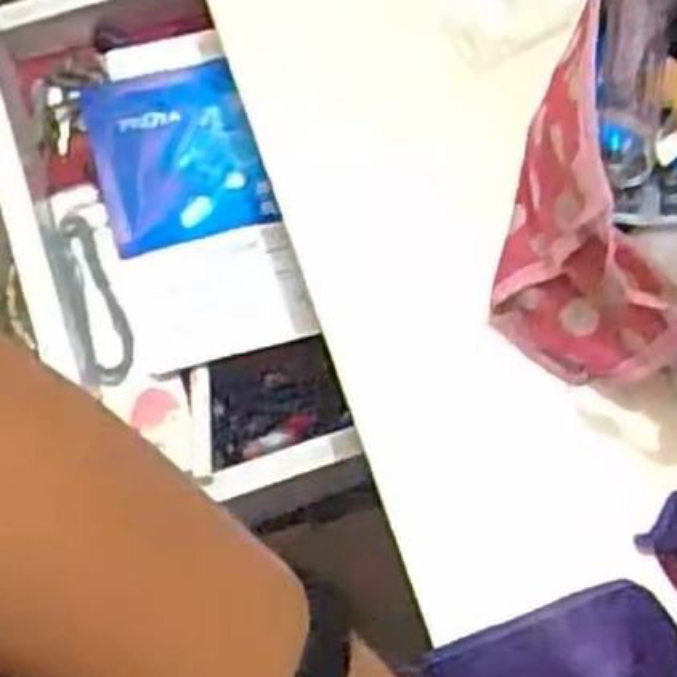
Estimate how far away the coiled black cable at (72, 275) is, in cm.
66.6
